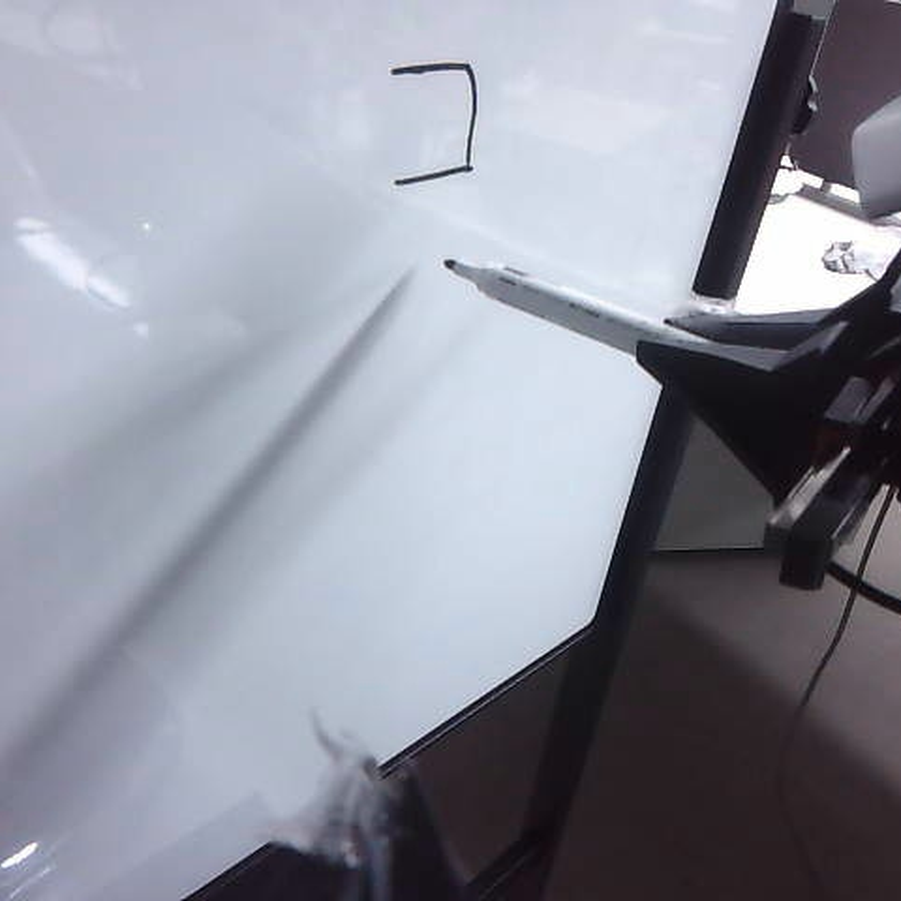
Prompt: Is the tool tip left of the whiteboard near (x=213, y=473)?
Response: No.

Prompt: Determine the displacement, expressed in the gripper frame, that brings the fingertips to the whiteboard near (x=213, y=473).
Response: 10.1 cm left, then 10.5 cm down, then 24.9 cm forward.

